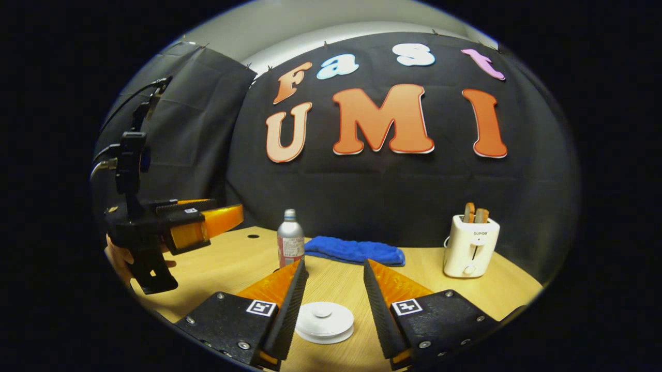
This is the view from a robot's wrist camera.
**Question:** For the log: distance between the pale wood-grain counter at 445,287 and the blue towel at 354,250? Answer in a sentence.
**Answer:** They're about 0.314 metres apart.

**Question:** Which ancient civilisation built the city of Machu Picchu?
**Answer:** Machu Picchu was built by the Inca civilisation.

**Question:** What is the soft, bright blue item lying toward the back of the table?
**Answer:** It appears to be a folded cloth or towel.

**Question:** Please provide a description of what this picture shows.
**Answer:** The picture shows a fisheye view of a wooden table holding a bottle, a blue cloth, a round white object and a toaster, with gripper jaws in the foreground, another gripper at the left, and colourful letters on a black backdrop.

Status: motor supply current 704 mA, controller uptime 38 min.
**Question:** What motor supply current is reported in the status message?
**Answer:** The reported motor supply current is 704 mA.

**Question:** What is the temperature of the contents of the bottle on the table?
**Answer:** The temperature of the bottle's contents cannot be determined from the photo.

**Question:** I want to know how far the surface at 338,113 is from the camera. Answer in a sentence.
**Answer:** Its depth is about 0.612 metres.

